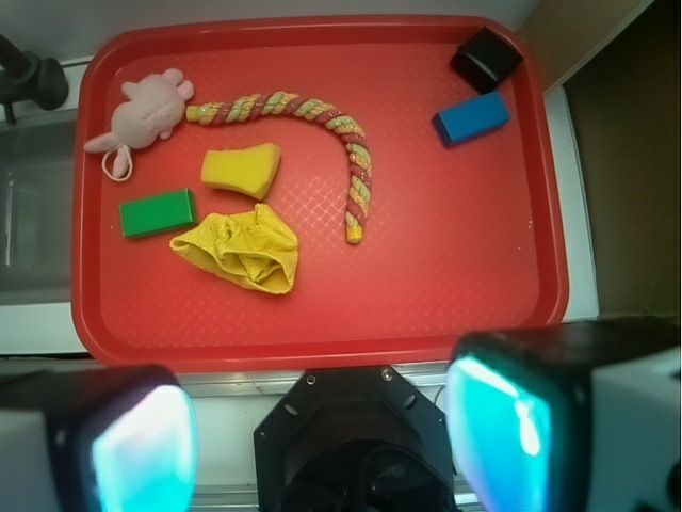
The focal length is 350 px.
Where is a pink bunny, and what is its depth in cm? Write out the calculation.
Position in the image: (146, 108)
Opposite edges: (116, 153), (175, 68)
Size in pixels = √((175 − 116)² + (153 − 68)²) = 103 px
Actual size ≈ 8.6 cm
Distance from the camera = focal length × actual size / size in pixels = 350 × 8.6 / 103 = 29.2 cm
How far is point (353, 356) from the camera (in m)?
0.276
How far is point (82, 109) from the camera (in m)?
0.288
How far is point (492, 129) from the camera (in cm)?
30.4
